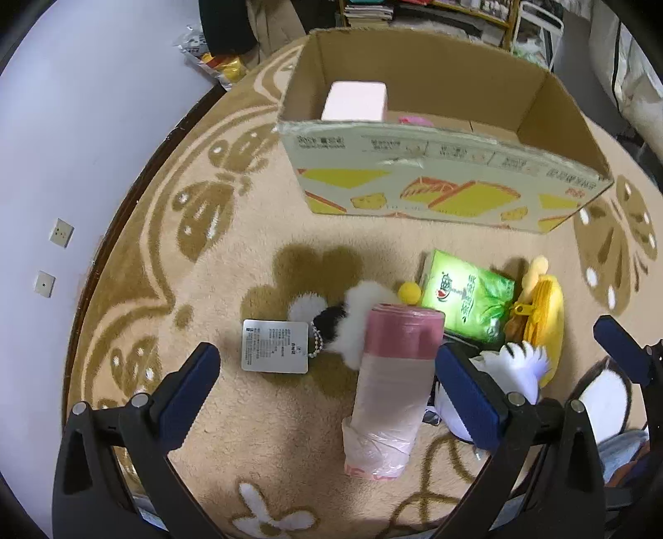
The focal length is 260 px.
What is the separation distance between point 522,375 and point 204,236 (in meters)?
0.287

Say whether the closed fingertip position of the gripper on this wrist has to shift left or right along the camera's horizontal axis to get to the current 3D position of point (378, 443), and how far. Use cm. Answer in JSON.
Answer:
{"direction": "right", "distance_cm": 3.4}

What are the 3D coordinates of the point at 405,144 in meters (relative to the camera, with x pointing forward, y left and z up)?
(0.120, -0.042, 0.067)

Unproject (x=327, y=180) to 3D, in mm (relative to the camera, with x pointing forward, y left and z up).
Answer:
(168, 0, 61)

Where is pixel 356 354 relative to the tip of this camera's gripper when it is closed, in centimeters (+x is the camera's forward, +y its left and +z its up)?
(1.7, -1.8, -1.6)

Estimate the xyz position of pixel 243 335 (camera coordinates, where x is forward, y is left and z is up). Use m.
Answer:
(0.187, 0.066, -0.050)

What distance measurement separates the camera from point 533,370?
0.337 feet

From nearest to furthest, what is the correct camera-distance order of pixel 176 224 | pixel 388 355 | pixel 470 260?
pixel 388 355 → pixel 470 260 → pixel 176 224

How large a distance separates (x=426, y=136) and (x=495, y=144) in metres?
0.040

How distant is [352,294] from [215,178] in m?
0.217

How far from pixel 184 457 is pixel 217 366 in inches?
6.78

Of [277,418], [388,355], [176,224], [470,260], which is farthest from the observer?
[176,224]

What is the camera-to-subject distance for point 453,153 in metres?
0.119

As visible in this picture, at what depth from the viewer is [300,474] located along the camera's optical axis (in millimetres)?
156

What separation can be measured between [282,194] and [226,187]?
7.6cm

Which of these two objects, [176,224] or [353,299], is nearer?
[353,299]

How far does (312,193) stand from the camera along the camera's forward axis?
0.609ft

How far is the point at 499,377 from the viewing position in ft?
0.347

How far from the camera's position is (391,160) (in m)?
0.136

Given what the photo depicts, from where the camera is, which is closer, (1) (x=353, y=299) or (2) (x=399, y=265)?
(1) (x=353, y=299)

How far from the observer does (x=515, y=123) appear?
20.5 cm

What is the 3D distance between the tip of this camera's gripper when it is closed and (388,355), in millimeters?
40

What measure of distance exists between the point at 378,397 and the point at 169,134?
48.38 inches

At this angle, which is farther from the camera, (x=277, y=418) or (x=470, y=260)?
(x=470, y=260)

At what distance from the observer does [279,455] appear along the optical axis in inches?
6.38

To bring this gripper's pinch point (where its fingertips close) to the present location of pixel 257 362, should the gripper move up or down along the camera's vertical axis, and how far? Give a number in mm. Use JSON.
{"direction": "down", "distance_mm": 35}

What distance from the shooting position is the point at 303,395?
176 millimetres
